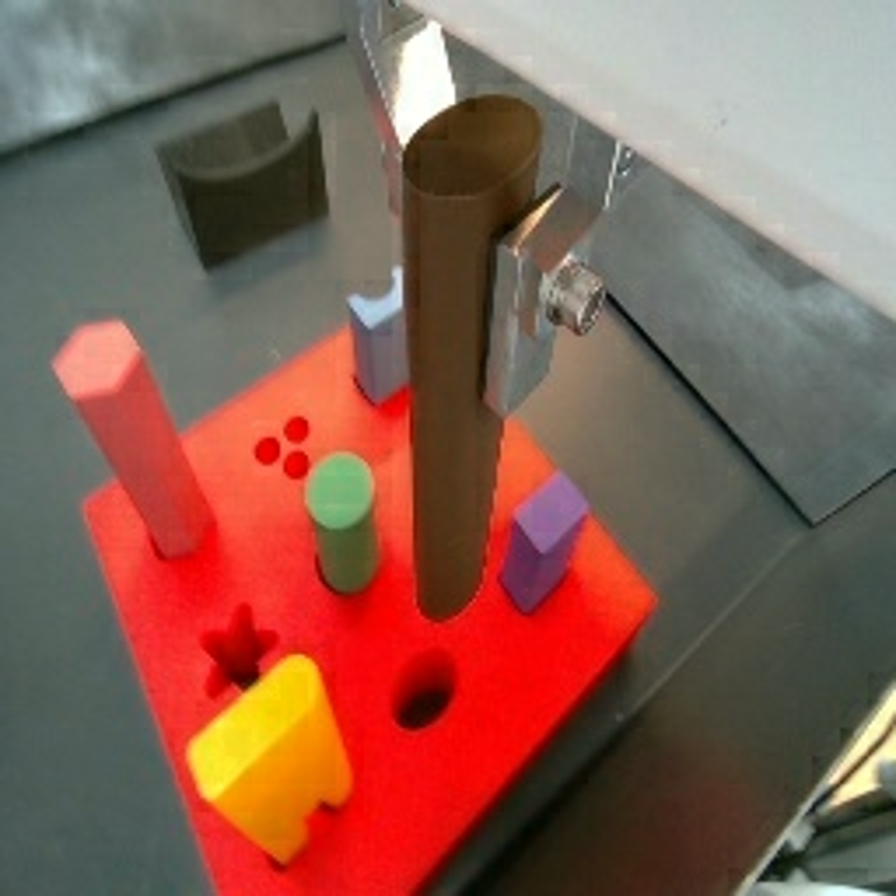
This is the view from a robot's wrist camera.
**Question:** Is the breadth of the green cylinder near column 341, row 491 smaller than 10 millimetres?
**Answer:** no

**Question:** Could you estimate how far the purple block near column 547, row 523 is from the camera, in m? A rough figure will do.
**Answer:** about 0.25 metres

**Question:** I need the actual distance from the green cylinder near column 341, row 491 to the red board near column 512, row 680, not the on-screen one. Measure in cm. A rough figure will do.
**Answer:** about 11 centimetres

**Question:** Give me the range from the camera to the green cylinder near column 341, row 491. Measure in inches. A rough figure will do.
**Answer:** about 10 inches

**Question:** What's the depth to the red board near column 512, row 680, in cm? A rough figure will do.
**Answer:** about 27 centimetres

